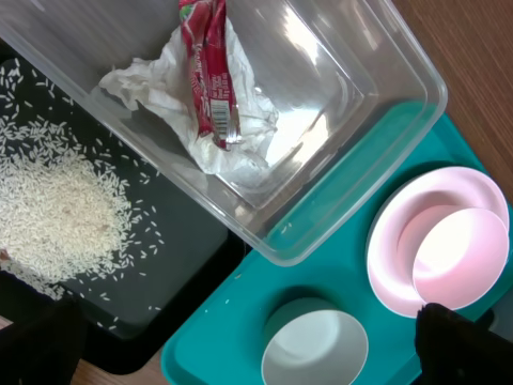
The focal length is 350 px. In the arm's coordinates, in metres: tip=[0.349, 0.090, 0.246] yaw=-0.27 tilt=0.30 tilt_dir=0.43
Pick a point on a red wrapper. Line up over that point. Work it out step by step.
Red wrapper: pixel (206, 58)
Spot straight below the gripper: (193, 168)
Gap right in the image ≈ 0.013 m
Gap up in the image ≈ 0.089 m
Image right, in the arm's axes = (cos(yaw), sin(yaw)) = (cos(-0.27), sin(-0.27)) = (0.964, -0.267)
Image up, in the arm's axes = (-sin(yaw), cos(yaw)) = (0.267, 0.964)
Move = gap right × image right + gap up × image up = 0.013 × (0.964, -0.267) + 0.089 × (0.267, 0.964) = (0.036, 0.082) m
Goal = tip + move = (0.349, 0.090) + (0.036, 0.082) = (0.385, 0.172) m
Distance to move = √(0.036² + 0.082²) = 0.090 m
Lined up before moving (within 0.02 m)? 0.090 ≥ 0.02, so no
